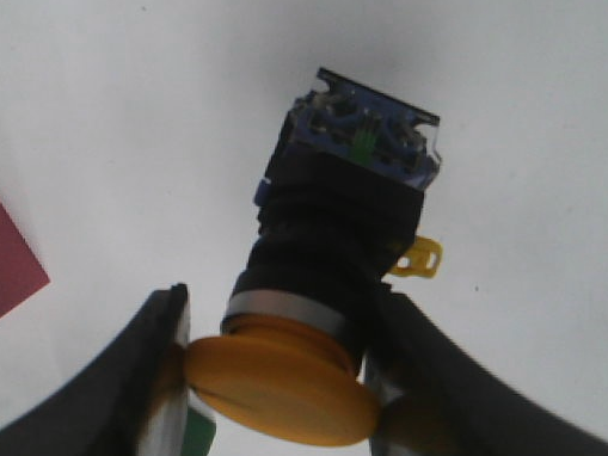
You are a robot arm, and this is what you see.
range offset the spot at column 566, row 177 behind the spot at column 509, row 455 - 6.5 inches
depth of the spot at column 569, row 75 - 8.6 inches
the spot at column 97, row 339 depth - 10.3 inches
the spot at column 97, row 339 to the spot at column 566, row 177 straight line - 8.1 inches
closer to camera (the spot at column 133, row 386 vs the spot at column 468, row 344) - the spot at column 133, row 386
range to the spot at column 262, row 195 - 5.1 inches
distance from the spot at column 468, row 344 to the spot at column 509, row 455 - 7.6 inches
